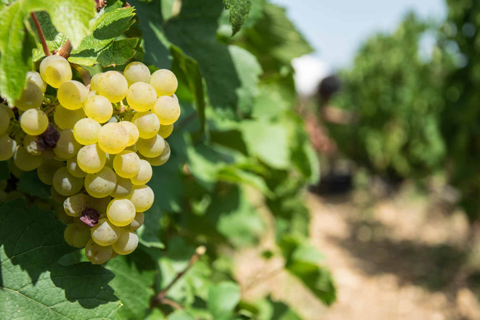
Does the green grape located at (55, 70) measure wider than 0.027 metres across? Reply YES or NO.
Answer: NO.
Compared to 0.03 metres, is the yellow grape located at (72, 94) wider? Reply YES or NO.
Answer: NO.
